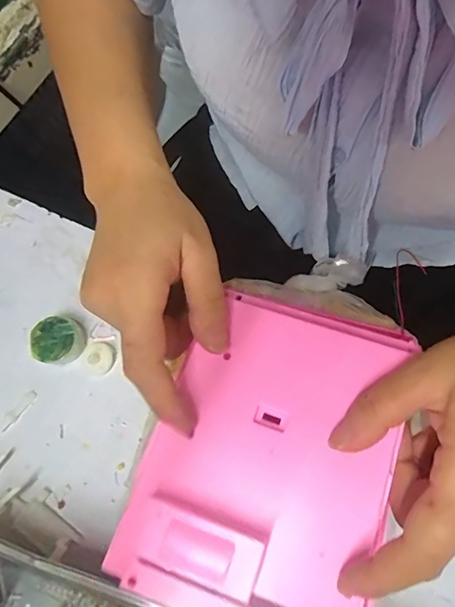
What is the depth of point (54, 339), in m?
0.297
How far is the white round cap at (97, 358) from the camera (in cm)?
30.7
